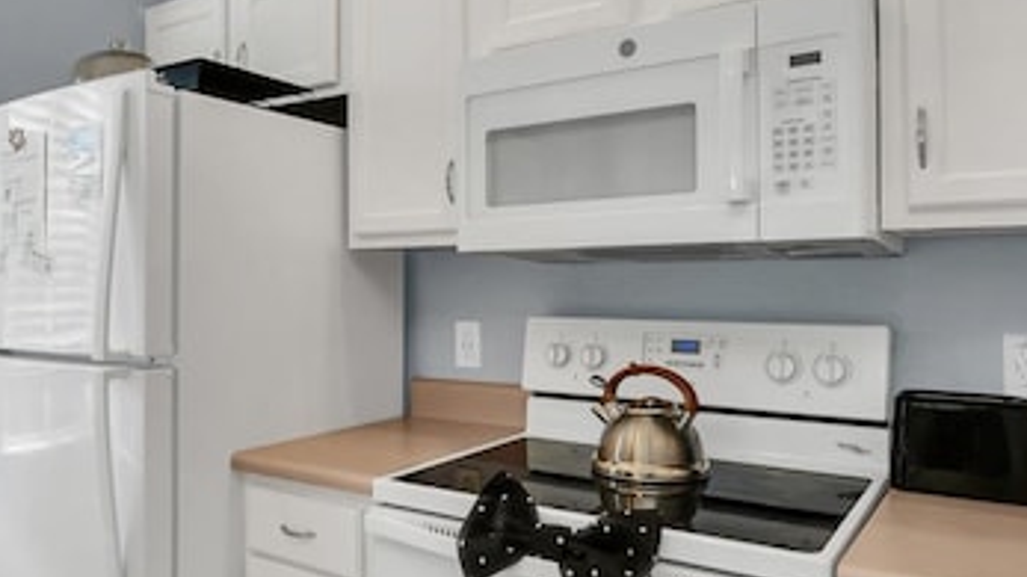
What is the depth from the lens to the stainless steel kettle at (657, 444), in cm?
163.4
